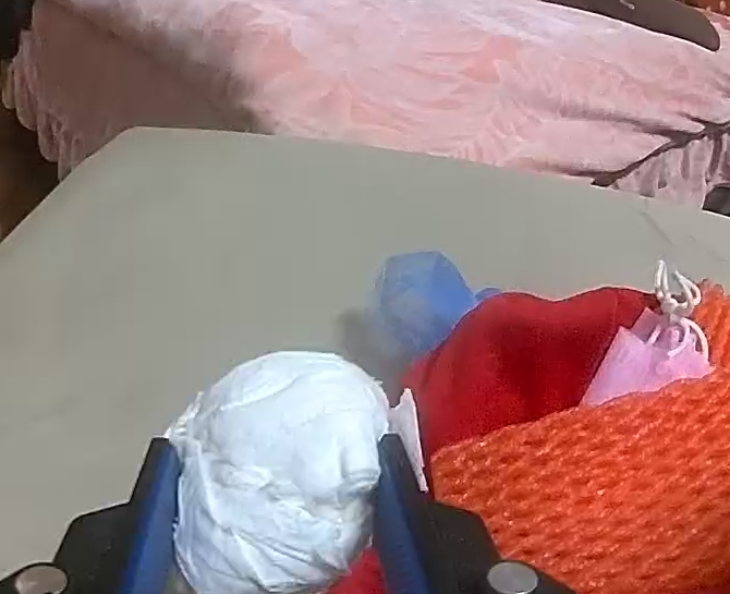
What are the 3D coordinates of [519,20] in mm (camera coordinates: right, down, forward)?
(217, -370, 836)

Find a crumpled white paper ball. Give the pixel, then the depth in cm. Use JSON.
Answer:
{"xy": [275, 479], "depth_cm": 11.0}

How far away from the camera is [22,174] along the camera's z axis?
5.080ft

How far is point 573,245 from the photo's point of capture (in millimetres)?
404

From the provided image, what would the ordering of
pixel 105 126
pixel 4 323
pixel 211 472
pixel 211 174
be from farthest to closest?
pixel 105 126 > pixel 211 174 > pixel 4 323 > pixel 211 472

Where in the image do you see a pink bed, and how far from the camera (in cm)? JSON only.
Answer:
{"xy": [438, 32], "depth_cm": 69.9}

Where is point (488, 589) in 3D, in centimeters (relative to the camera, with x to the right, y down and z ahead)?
(1.6, 3.6, 7.6)

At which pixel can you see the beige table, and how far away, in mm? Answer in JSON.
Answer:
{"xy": [78, 304], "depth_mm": 317}

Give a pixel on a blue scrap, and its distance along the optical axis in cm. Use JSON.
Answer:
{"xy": [416, 293], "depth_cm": 27.7}

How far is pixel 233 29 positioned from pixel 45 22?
84.5cm

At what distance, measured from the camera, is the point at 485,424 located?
209 millimetres

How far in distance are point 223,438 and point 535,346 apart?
0.398ft

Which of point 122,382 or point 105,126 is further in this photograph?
point 105,126

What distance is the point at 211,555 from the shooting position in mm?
104

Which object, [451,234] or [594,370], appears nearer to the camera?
[594,370]

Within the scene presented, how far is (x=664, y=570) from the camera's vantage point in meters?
0.158

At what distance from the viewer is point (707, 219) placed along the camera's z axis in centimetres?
46.2

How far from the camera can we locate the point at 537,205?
0.442m

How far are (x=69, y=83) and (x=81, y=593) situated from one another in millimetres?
1257

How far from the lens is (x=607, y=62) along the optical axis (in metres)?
0.804

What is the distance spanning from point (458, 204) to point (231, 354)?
0.201 m

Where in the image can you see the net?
[634,479]
